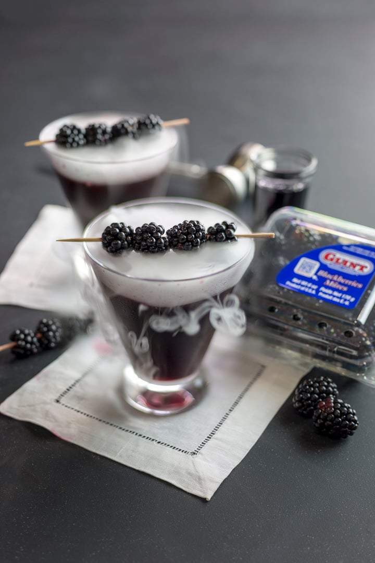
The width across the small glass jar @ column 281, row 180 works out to 4.4 cm.
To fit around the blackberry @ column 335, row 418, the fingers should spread 2.0 cm.
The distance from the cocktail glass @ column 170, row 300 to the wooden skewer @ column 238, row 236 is 5.5 cm.
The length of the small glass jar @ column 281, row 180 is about 6.6 cm.
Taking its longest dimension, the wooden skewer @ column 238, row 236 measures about 11.8 cm.
